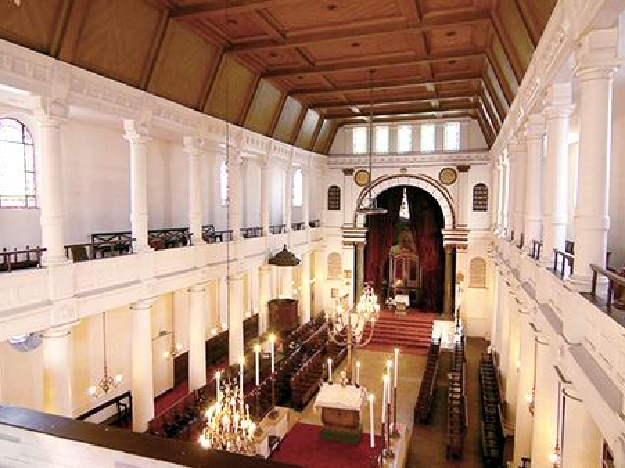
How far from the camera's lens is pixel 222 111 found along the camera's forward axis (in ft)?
39.9

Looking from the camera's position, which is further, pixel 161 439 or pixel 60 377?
pixel 60 377

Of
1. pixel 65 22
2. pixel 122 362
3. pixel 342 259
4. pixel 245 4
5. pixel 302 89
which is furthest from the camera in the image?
pixel 342 259

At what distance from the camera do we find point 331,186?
2133cm

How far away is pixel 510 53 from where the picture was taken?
8846 millimetres

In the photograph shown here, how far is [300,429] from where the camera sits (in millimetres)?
10913

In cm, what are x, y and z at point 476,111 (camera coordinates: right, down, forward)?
(657, -493, 1792)

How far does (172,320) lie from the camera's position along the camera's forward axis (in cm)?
1406

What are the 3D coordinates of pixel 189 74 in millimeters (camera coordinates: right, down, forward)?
(-2860, -3712, 10314)

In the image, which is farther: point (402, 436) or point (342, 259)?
point (342, 259)

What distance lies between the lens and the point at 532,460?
6813 millimetres

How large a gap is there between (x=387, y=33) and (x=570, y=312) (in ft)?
24.5

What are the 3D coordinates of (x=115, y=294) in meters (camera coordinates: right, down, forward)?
(-3.91, 1.20, 8.83)

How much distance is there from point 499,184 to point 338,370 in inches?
341

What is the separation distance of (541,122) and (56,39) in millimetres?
8572

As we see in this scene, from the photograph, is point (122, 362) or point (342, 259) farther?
point (342, 259)

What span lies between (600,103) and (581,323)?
2.37 meters

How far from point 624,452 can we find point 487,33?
9.46 m

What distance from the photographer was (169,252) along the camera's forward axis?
34.3 feet

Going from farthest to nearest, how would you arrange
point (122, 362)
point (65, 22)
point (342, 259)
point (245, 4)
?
point (342, 259), point (122, 362), point (245, 4), point (65, 22)

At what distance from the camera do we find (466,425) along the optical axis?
1030 cm

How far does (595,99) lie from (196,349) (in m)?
10.3

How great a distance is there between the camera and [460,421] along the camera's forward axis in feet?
33.5
